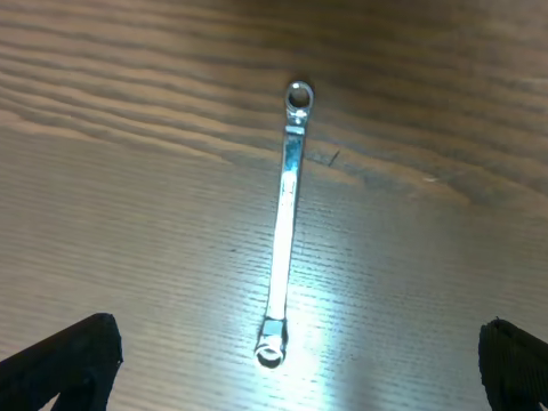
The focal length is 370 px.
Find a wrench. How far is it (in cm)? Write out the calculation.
Position in the image: (285, 217)
Opposite edges: (268, 366), (300, 80)
Size in the image = sqrt((300 - 268)^2 + (366 - 80)^2) = 288 px
Real size ≈ 16.9 cm
Distance from the camera = focal length * real size / size in the image = 370 * 16.9 / 288 = 21.7 cm
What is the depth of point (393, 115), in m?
0.20
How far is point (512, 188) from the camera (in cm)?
20.3
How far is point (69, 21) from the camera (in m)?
0.20
